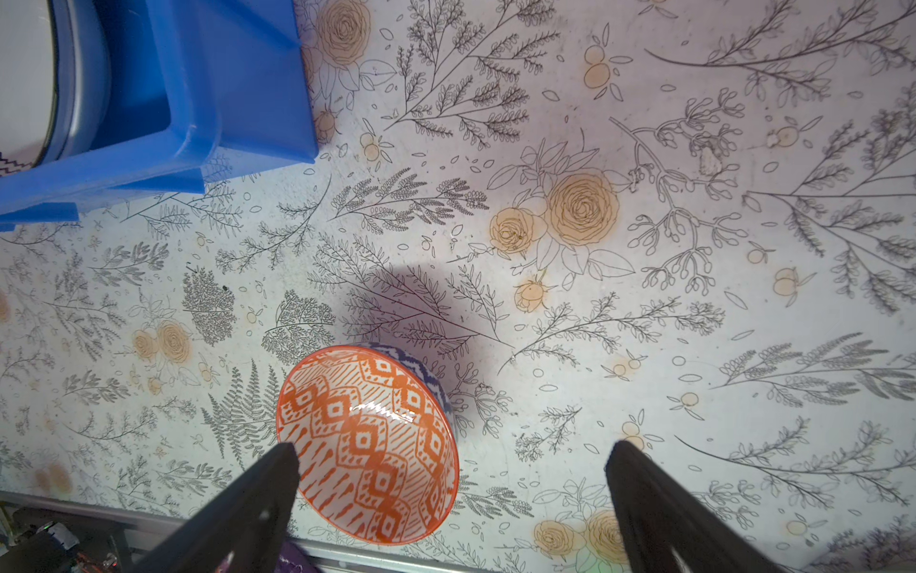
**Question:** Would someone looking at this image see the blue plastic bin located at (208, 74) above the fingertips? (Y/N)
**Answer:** Y.

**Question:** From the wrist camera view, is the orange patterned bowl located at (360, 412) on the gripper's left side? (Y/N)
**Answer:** Y.

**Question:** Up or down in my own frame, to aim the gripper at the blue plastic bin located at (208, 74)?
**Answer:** Move up.

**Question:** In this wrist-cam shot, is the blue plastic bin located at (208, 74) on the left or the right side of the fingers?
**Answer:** I'd say left.

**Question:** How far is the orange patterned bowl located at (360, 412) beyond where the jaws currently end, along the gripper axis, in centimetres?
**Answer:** 10.8 centimetres from the fingertips.

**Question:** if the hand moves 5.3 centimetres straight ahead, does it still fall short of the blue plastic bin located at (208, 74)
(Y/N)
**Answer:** Y.

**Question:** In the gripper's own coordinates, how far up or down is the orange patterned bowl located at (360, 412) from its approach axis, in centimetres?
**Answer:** It's 9.9 centimetres down in the gripper's frame.

